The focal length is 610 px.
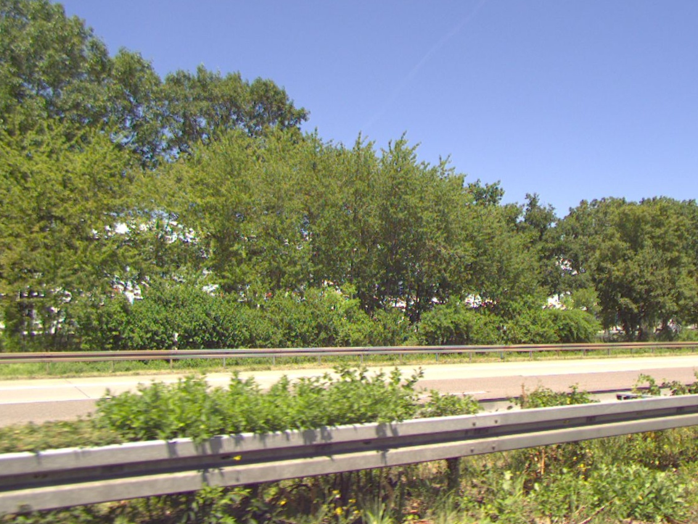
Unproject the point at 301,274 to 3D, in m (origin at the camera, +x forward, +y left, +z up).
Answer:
(30.34, 2.38, -0.63)

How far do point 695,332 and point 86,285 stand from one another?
1594 inches

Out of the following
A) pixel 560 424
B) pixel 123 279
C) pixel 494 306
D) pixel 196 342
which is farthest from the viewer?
pixel 494 306

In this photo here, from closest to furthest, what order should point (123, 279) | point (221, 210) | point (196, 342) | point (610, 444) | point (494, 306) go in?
1. point (610, 444)
2. point (196, 342)
3. point (123, 279)
4. point (221, 210)
5. point (494, 306)

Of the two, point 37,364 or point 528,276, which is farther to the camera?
point 528,276

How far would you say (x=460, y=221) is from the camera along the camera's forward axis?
34.3 meters

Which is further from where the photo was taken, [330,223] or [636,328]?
[636,328]

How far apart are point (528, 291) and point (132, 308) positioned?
878 inches

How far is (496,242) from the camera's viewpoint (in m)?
35.7

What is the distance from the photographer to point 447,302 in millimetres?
31676

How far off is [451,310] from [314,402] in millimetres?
27733

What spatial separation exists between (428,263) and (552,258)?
24461 millimetres

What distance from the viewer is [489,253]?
127 ft

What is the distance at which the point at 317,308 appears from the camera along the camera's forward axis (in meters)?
27.6

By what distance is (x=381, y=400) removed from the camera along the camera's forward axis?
421cm

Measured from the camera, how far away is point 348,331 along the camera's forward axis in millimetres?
27962

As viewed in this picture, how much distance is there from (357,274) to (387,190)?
471 cm

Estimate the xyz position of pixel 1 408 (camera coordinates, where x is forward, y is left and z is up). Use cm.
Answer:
(1017, 588, -239)

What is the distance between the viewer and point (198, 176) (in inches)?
1132

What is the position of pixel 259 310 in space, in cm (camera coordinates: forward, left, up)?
(2831, 418, -221)

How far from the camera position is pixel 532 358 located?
25.0 m

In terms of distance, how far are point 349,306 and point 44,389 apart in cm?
2067

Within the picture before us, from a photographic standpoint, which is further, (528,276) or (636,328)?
(636,328)
